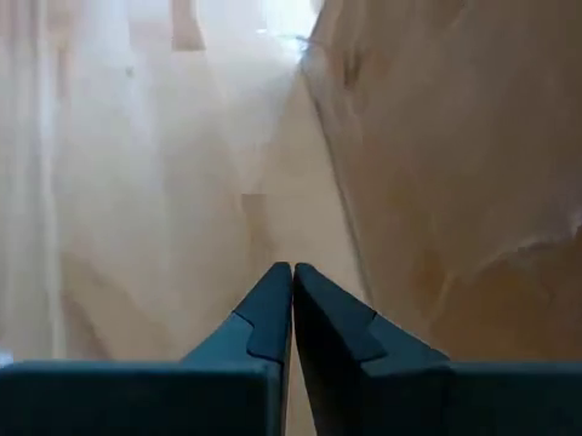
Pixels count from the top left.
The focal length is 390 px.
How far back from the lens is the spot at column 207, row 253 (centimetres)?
Maybe 17.8 centimetres.
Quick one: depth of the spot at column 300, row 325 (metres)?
That's 0.091 metres.
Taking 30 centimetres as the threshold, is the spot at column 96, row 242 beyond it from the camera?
No
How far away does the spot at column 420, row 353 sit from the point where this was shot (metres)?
Somewhere near 0.062 metres.
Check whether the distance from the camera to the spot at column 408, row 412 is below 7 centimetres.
Yes
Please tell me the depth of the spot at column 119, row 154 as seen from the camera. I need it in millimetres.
Depth: 183 millimetres.
